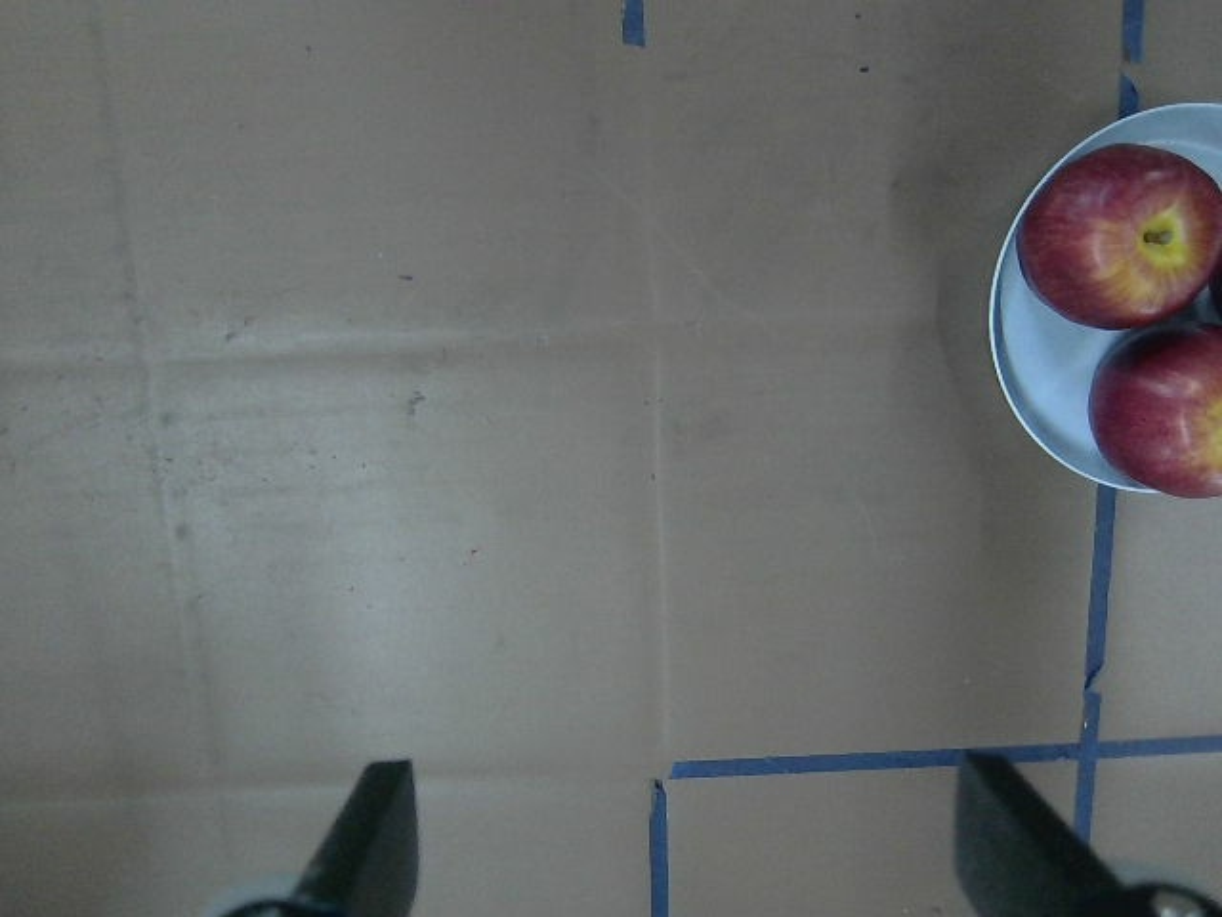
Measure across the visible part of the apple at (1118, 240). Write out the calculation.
Actual span ≈ 7.8 cm
Edges: (1118, 144), (1118, 327)
Apparent span = 327 − 144 = 183 px
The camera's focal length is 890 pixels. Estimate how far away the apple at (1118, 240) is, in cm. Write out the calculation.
Distance = focal length × actual span ÷ apparent span = 890 × 7.8 ÷ 183 = 37.9 cm
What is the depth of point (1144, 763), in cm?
48.8
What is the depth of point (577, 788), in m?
0.48
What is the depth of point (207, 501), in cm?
44.9
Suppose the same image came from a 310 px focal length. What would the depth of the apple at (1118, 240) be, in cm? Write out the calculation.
Distance = focal length × actual span ÷ apparent span = 310 × 7.8 ÷ 183 = 13.2 cm
